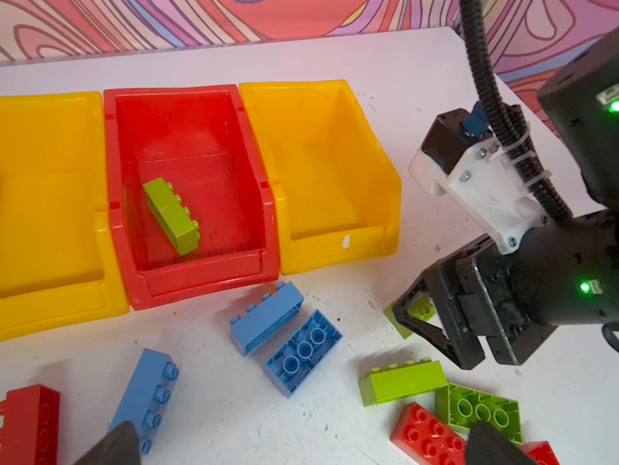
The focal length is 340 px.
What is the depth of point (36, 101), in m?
0.283
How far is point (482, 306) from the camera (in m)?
0.202
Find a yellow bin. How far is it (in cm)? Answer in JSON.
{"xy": [0, 261], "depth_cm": 28.9}
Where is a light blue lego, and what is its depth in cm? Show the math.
Location: (144, 401)
Endpoints: (125, 391), (162, 408)
Apparent span = sqrt((162 - 125)^2 + (408 - 391)^2) = 41 px
True span ≈ 2.9 cm
Distance = focal length * true span / apparent span = 340 * 2.9 / 41 = 24.0 cm
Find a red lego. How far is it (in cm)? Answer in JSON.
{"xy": [27, 437], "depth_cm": 21.3}
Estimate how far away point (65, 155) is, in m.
0.327
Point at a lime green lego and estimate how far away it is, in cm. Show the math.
Location: (181, 227)
Endpoints: (151, 181), (194, 249)
Apparent span = sqrt((194 - 151)^2 + (249 - 181)^2) = 80 px
True span ≈ 7.1 cm
Distance = focal length * true span / apparent span = 340 * 7.1 / 80 = 30.2 cm
